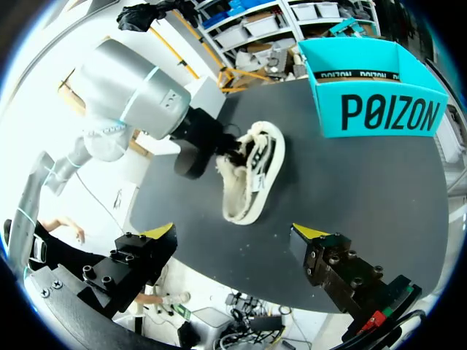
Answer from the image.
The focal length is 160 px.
[request] Would the shoe located at column 249, row 181 go between two walls 0.09 m apart?
[reply] no
[request] What distance separates the shoe located at column 249, row 181 from the camera? In meters, please. Number only.
[reply] 0.295
